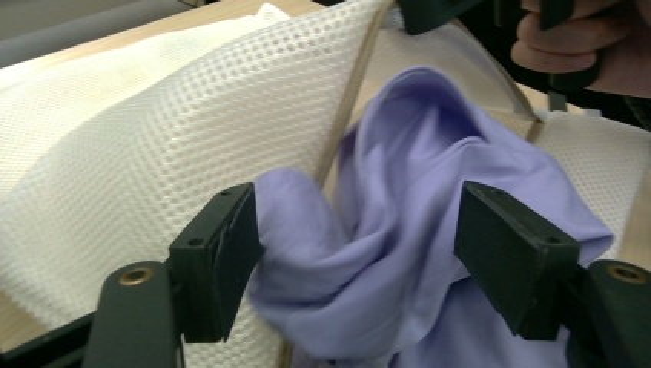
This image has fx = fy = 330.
> How much distance separates the camera from the spot at column 218, row 290?
2.7 in
> Can you estimate how far the spot at column 221, row 281 is from the spot at column 142, row 279?
0.6 in
> please estimate depth for the spot at column 142, row 279
2.5 in
> How do the spot at column 538, row 281 and the spot at column 100, row 89 compare, which is closer to the camera?
the spot at column 538, row 281
